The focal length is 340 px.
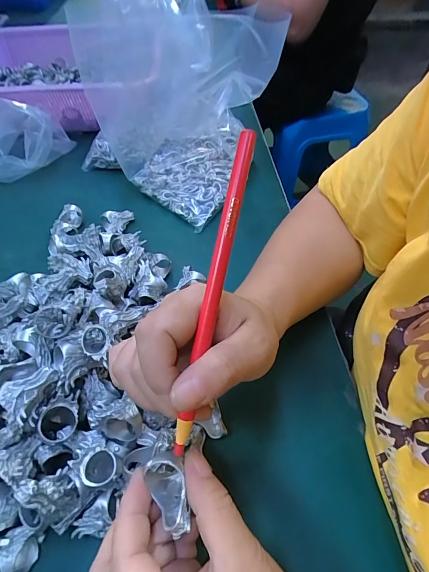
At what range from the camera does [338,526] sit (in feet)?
0.76

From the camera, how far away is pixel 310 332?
32.1 cm

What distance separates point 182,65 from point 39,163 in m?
0.24

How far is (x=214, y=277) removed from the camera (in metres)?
0.18

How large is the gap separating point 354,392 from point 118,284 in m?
0.22

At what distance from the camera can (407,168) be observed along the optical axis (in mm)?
220

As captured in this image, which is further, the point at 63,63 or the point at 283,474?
the point at 63,63

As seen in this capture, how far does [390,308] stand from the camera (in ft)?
0.73

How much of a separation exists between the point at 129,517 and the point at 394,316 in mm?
191

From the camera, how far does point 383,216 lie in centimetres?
24.9

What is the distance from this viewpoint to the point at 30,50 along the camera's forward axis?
1.855ft

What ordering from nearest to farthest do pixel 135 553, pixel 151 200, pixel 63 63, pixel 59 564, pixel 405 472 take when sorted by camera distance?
pixel 135 553, pixel 405 472, pixel 59 564, pixel 151 200, pixel 63 63

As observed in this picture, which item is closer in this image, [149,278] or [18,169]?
[149,278]

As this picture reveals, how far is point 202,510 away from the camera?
16.5cm

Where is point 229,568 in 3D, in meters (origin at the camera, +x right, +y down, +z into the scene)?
(0.007, 0.124, 0.149)

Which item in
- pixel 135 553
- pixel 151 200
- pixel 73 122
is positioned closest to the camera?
pixel 135 553

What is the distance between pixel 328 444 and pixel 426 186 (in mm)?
196

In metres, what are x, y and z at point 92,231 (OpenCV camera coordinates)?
(-0.130, -0.058, 0.361)

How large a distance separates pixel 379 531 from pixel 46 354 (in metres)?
0.27

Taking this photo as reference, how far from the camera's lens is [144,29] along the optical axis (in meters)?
0.30

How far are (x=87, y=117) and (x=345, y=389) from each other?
0.48 metres

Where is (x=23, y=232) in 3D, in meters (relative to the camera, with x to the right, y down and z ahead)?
(-0.228, -0.064, 0.407)

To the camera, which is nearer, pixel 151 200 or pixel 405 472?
pixel 405 472
